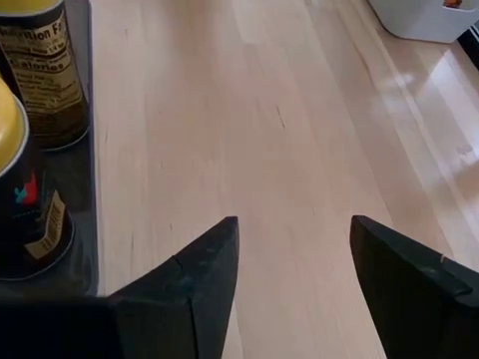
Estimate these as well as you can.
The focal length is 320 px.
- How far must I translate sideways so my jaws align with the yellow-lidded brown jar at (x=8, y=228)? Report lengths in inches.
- Best guess: 4.2 in to the left.
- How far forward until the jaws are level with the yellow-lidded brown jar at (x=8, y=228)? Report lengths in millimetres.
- About 11 mm, forward only.
